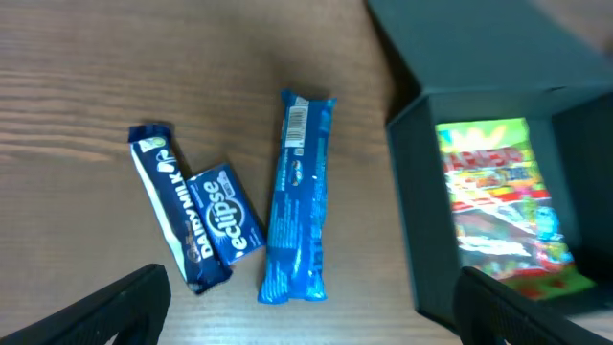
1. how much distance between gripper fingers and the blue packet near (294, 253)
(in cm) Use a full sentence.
The straight-line distance between the gripper tips and the blue packet near (294, 253) is 15.2 cm.
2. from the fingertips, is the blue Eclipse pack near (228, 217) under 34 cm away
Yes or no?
Yes.
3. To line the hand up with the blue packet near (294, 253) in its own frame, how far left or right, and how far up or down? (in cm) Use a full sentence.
The sideways and vertical offset from the gripper's axis to the blue packet near (294, 253) is 1.1 cm left and 9.2 cm down.
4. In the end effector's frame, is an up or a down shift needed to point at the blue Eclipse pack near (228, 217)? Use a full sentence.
In the gripper's frame, pointing straight at the blue Eclipse pack near (228, 217) requires the gripper to move down.
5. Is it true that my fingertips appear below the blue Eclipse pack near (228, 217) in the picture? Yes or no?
Yes.
